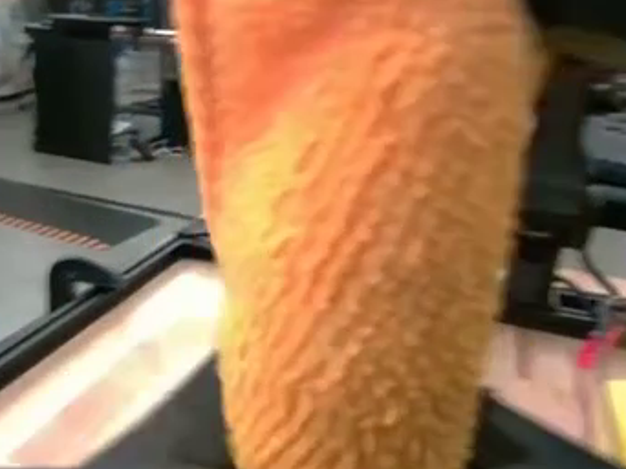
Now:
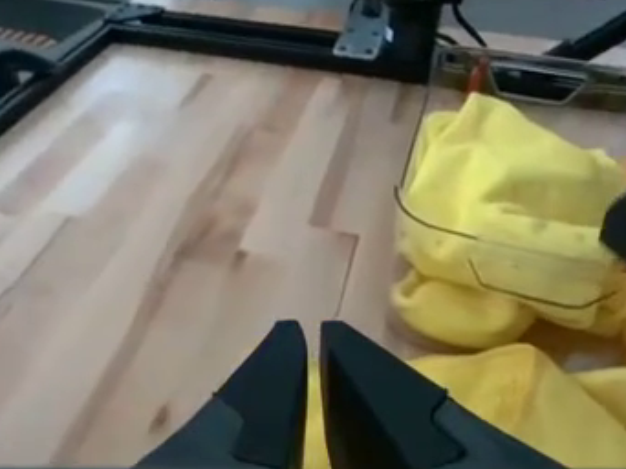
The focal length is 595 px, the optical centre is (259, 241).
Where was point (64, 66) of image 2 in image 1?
[129, 281]
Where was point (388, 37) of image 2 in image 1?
[502, 276]
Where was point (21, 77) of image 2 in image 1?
[78, 289]
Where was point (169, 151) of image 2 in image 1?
hidden
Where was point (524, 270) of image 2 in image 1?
out of view
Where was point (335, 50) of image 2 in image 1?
hidden
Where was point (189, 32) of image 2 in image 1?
hidden
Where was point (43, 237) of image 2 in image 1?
out of view
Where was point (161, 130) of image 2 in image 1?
hidden
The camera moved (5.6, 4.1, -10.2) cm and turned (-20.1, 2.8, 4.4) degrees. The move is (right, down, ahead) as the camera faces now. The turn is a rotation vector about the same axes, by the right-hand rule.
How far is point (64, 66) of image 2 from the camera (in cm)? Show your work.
Match in image 1: (129, 281)
Lens distortion: small
Corrected for the turn = (129, 281) rotated by (20.1, -2.8, -4.4) degrees = (88, 79)
Parallax in x = 88 - 64 = 24 px
Pixels from centre = 88 - 259 = -171 px
Depth = (focal length * move right - pixels from centre * move ahead) / parallax = (595 * 5.6 - (-171) * (-10.2)) / 24 = (3332 - 1744.2) / 24 = 1587.8 / 24 = 66.2 cm
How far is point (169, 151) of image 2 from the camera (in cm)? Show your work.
Match in image 1: hidden, so can't triangulate
Depth ≈ 55.8 cm
